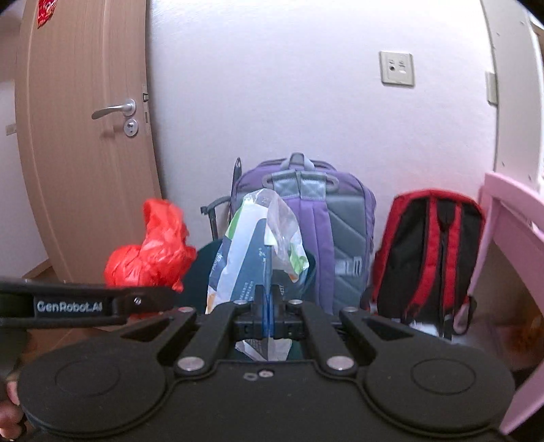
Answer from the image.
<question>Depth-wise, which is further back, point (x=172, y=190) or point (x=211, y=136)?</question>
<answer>Point (x=172, y=190).</answer>
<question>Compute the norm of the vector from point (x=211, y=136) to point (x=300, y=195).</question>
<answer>36.8 centimetres.</answer>
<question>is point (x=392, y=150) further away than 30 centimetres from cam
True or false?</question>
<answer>True.</answer>
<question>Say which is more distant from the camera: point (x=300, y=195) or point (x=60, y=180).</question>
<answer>Point (x=60, y=180).</answer>
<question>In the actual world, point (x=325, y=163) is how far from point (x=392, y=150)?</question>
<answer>17.2 centimetres.</answer>
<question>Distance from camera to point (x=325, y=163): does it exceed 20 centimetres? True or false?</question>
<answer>True.</answer>
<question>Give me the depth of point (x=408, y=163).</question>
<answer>53.8 centimetres.</answer>
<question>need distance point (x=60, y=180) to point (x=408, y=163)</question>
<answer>116.9 centimetres.</answer>
